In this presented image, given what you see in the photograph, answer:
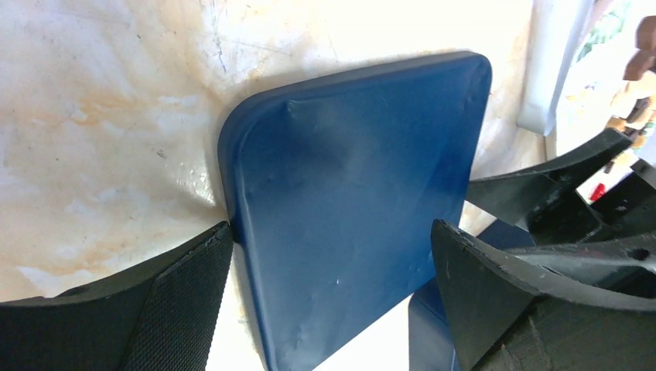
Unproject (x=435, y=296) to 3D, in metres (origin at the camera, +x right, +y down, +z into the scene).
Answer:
(0.092, 0.100, 0.301)

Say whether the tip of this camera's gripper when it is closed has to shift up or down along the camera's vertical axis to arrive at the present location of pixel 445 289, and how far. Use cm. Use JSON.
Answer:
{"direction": "down", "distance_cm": 2.1}

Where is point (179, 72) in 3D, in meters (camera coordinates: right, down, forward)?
(-0.054, -0.040, 0.116)

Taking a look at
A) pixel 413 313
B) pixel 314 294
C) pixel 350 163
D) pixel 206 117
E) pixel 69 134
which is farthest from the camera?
pixel 413 313

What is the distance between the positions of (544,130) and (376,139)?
18.9 cm

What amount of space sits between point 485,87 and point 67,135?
223mm

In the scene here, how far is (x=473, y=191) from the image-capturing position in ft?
0.887

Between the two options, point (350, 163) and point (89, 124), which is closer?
point (89, 124)

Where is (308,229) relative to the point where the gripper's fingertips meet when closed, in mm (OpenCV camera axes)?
(-13, 3, 19)

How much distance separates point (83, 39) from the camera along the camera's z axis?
97mm

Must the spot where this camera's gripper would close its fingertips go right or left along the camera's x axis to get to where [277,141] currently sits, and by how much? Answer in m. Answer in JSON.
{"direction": "left", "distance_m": 0.023}

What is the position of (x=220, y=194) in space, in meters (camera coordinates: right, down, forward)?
(-0.049, 0.004, 0.146)

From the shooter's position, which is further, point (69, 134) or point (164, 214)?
point (164, 214)

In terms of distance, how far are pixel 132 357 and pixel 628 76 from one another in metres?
0.544

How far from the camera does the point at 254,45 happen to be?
12.8 centimetres

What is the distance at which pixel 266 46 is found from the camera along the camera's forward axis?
0.131m

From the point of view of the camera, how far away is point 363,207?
18.9cm

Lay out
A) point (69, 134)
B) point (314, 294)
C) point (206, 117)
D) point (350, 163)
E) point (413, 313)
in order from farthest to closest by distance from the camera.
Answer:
point (413, 313) → point (314, 294) → point (350, 163) → point (206, 117) → point (69, 134)

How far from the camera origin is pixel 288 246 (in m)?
0.164

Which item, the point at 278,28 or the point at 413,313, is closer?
the point at 278,28

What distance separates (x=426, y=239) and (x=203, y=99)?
19.2 centimetres

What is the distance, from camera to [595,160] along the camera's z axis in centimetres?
24.6

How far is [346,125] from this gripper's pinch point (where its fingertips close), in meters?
0.048

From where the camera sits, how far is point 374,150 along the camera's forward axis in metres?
0.175

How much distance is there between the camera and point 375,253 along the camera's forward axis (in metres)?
0.217

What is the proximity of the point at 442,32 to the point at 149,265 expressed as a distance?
18.3 centimetres

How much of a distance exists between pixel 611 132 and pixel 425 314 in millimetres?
207
